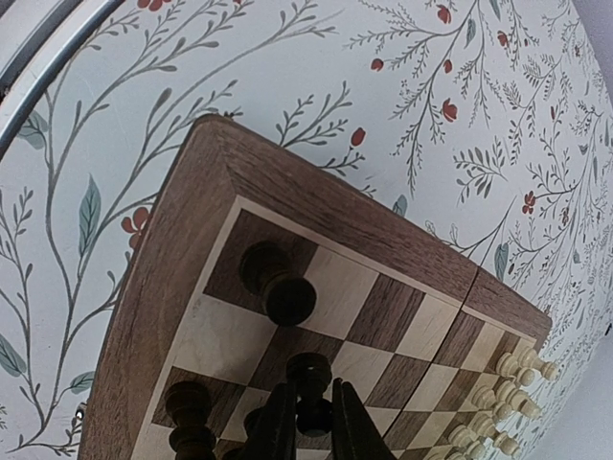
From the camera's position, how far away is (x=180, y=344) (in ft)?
0.332

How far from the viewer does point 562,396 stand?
350mm

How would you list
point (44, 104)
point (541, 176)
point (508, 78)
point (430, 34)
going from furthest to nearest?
1. point (541, 176)
2. point (508, 78)
3. point (430, 34)
4. point (44, 104)

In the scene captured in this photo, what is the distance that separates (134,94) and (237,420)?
0.433 ft

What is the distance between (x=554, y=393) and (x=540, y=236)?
0.293 metres

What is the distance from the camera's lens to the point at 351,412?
74 millimetres

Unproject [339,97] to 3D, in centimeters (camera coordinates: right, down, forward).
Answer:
(1.3, -5.5, 13.1)

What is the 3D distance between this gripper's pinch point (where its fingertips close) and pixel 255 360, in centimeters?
2.9

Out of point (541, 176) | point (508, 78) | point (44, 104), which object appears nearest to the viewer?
point (44, 104)

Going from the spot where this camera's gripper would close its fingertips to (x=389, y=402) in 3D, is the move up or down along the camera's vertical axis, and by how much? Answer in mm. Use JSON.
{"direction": "down", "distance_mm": 34}

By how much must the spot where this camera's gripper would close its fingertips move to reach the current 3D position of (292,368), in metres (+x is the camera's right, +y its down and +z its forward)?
(-0.007, -0.004, 0.011)

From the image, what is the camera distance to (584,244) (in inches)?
10.22

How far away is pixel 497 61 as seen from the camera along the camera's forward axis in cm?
16.4

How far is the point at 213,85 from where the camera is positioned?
0.367ft

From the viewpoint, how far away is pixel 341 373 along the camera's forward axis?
0.128 meters

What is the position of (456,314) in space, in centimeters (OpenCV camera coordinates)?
(7.4, 4.3, 14.8)

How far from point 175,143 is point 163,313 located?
61 millimetres

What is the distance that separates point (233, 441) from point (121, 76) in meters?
0.152

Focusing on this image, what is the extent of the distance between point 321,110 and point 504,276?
17.2 cm

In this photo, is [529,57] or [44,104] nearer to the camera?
[44,104]

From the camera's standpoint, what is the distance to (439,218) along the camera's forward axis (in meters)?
0.165

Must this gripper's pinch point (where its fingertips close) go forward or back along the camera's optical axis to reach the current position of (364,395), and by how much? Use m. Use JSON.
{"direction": "forward", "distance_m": 0.043}

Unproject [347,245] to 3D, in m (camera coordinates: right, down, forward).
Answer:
(0.014, 0.006, 0.117)

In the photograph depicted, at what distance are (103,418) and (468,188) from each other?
0.210m

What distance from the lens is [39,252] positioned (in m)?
0.097

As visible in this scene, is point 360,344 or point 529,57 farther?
point 529,57

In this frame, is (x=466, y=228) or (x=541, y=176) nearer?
(x=466, y=228)
